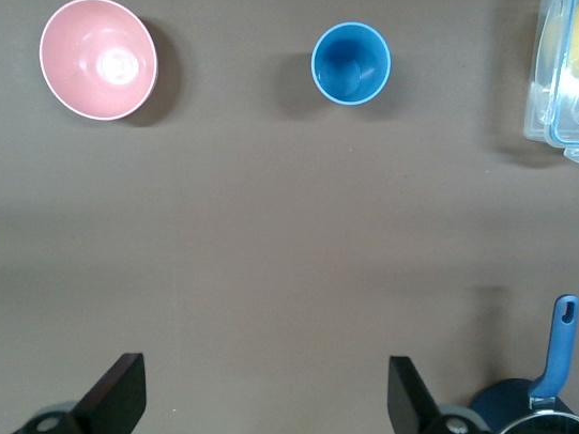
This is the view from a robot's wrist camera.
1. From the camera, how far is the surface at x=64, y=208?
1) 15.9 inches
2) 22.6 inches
2) 22.6 inches
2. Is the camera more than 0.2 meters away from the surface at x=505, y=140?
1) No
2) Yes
2) Yes
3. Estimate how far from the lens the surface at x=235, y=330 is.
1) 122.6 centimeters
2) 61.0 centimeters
2) 61.0 centimeters
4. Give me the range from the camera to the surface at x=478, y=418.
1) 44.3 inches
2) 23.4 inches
2) 23.4 inches
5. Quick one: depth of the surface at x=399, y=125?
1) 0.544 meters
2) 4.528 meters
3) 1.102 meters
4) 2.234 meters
1) 0.544 meters
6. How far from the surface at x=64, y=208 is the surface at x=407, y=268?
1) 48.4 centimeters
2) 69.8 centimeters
1) 48.4 centimeters
